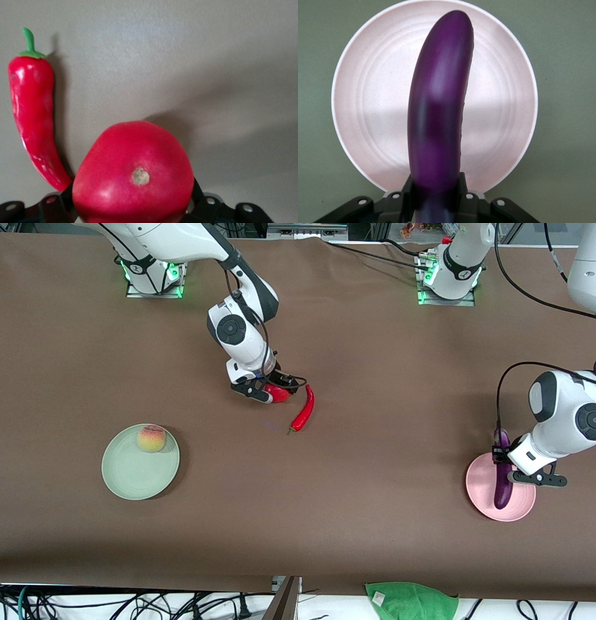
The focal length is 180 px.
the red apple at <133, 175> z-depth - 9.3 cm
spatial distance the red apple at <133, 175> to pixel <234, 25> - 11.9 cm
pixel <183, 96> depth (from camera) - 14.4 cm
